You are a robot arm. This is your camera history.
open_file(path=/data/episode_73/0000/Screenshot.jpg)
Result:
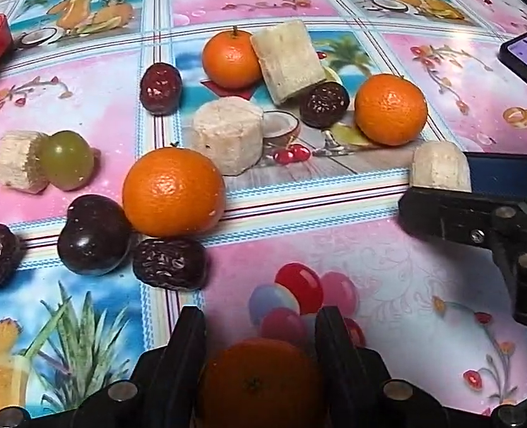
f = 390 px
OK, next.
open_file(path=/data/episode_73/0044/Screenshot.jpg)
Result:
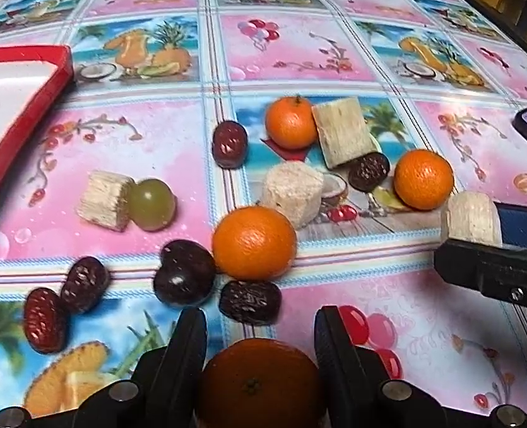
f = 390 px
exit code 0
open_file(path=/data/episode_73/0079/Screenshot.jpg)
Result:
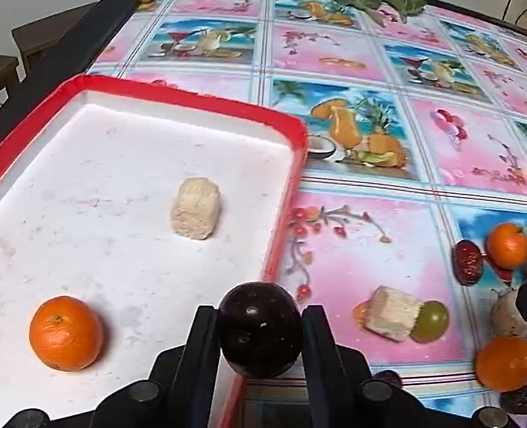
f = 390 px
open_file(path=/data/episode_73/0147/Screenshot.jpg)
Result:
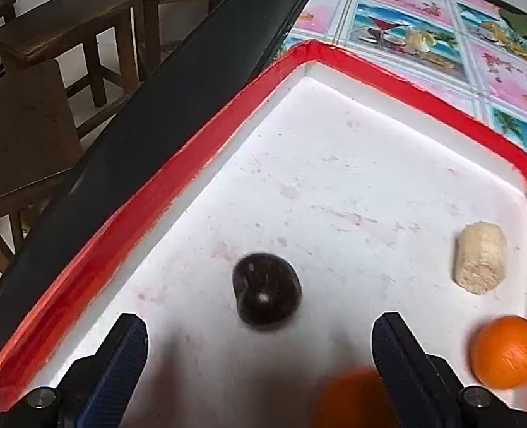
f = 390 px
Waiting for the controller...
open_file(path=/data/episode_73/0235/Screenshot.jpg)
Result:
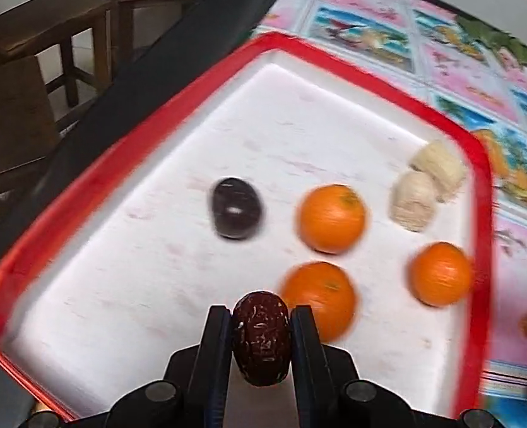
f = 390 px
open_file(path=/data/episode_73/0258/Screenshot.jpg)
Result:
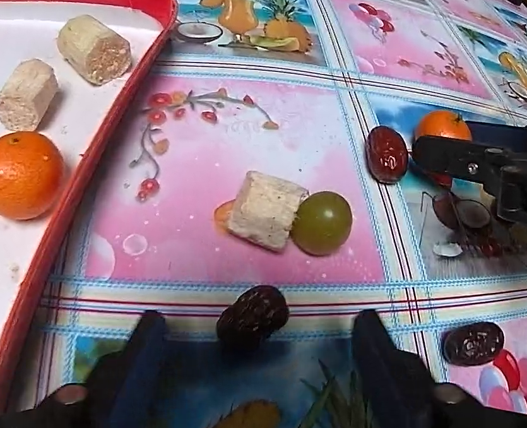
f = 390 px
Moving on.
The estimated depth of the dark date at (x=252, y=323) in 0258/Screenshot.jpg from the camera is 12.6 centimeters.
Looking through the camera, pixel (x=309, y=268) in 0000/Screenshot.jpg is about 14.5 centimeters away.
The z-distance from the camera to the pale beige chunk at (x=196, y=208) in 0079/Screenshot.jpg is 22.1 centimeters.
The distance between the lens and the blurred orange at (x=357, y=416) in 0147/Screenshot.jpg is 11.2 centimeters.
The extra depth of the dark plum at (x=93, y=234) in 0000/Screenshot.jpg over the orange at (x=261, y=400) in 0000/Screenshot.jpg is 3.7 centimeters.
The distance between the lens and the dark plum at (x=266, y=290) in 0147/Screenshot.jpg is 14.3 centimeters.
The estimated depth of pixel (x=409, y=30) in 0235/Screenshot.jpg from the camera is 48.0 centimeters.
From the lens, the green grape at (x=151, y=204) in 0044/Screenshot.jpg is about 17.9 centimeters away.
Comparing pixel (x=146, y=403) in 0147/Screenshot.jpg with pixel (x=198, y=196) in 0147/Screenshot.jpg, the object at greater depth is pixel (x=198, y=196) in 0147/Screenshot.jpg.
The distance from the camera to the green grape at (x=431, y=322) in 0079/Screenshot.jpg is 19.5 centimeters.
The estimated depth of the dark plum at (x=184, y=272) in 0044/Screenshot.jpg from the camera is 15.5 centimeters.
